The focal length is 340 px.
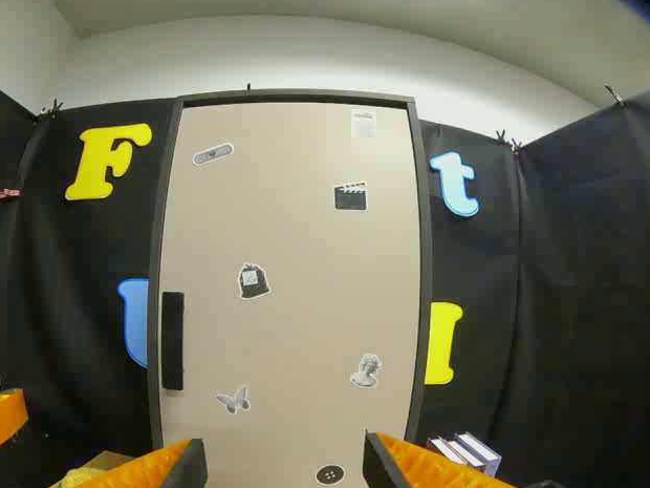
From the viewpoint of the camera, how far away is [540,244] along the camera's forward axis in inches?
40.55

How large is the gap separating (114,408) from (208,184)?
815 millimetres

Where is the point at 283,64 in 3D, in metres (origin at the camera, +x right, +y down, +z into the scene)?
(-0.133, -0.823, 1.170)

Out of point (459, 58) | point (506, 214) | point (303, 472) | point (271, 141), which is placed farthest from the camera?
point (459, 58)

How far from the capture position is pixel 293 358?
38.9cm

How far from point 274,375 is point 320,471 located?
0.563ft

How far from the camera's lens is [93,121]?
928 mm

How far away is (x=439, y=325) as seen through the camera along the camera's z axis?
1018 mm

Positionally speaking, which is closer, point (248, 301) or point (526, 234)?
point (248, 301)

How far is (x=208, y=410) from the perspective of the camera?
0.360 metres

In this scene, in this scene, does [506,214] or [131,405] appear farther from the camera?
[506,214]

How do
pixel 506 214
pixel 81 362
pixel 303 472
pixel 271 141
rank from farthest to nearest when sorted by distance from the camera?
pixel 506 214, pixel 81 362, pixel 271 141, pixel 303 472

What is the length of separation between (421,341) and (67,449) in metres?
1.129

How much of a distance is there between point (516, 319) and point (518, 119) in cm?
104.9

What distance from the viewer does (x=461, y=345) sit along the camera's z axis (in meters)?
1.015

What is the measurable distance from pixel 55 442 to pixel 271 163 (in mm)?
1151

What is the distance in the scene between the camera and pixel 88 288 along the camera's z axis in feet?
2.595

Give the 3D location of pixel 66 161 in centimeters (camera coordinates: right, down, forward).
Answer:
(-85.1, -36.2, 86.8)

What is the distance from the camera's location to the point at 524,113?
134.8 cm

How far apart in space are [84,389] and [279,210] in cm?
86.8

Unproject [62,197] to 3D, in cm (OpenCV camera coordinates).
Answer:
(-82.9, -20.6, 83.8)

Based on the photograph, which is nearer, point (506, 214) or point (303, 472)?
point (303, 472)

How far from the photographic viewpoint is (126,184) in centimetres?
88.9
